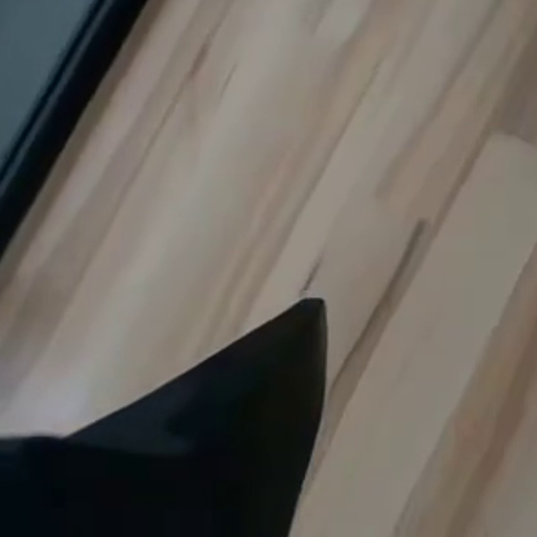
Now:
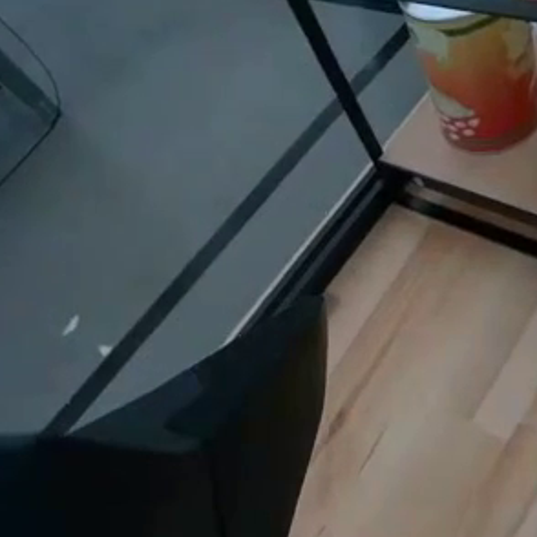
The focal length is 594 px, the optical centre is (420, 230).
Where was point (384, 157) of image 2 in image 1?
out of view
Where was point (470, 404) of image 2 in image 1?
[316, 18]
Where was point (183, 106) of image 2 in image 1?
out of view
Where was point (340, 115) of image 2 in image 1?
out of view
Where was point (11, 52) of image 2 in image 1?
out of view
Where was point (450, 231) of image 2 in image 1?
out of view
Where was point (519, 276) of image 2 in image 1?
out of view
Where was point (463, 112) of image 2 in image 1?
out of view
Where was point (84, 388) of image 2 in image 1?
hidden
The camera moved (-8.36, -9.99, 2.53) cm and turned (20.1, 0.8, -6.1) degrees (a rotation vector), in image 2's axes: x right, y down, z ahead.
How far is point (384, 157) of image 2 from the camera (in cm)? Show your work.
Same point in image 1: out of view, so can't triangulate
Estimated depth ≈ 39.5 cm
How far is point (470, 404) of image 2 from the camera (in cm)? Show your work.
Same point in image 1: (316, 18)
Lens distortion: small
Without the rotation = (316, 18) rotated by (-20.1, -0.8, 6.1) degrees = (325, 225)
Shift in y = 225 - 404 = -179 px
Pixels from centre = 225 - 230 = -5 px
Depth = (focal length · move down - pixels from centre · move ahead) / shift = (594 · (-9.99) - (-5) · 2.53) / (-179) = (-5934.06 - (-12.65)) / (-179) = -5921.41 / (-179) = 33.1 cm
